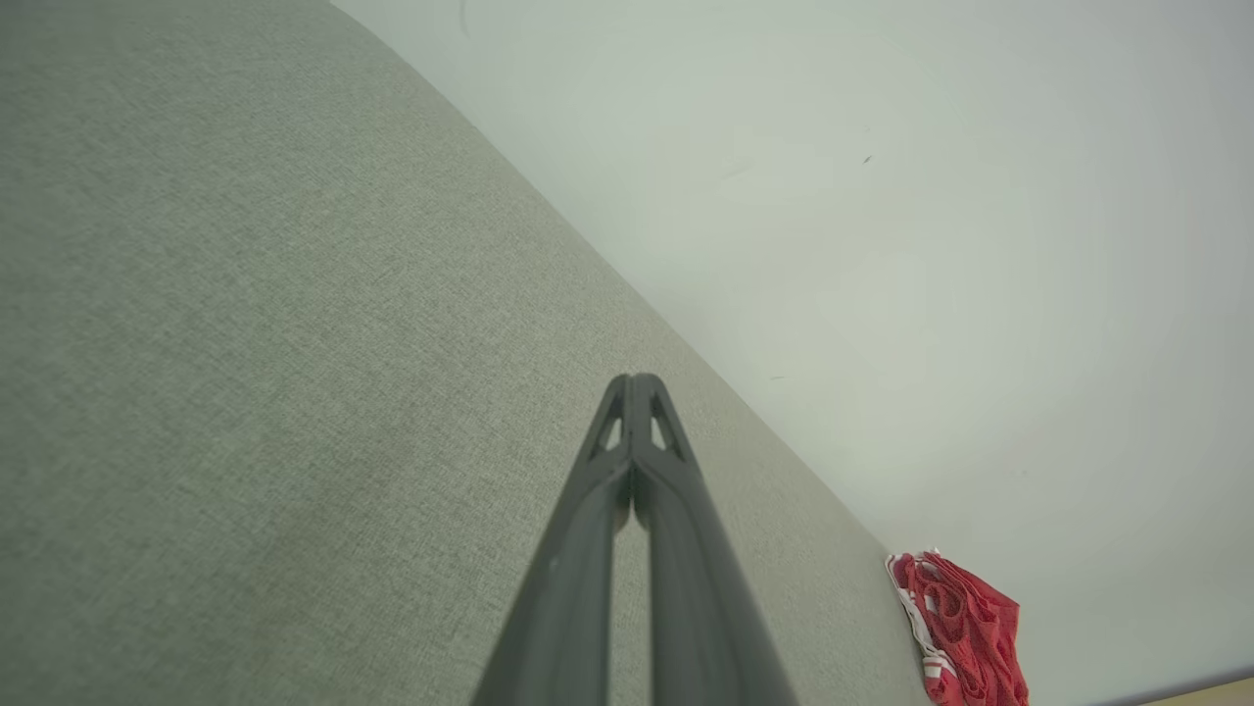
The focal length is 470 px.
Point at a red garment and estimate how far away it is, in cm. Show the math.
Location: (968, 611)
Edge pixels: (936, 646), (1015, 603)
Apparent span = sqrt((1015 - 936)^2 + (646 - 603)^2) = 90 px
True span: about 9.1 cm
Distance = focal length * true span / apparent span = 470 * 9.1 / 90 = 47.5 cm
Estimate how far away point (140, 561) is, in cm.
11.4
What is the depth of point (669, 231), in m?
0.56
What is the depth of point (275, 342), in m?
0.16
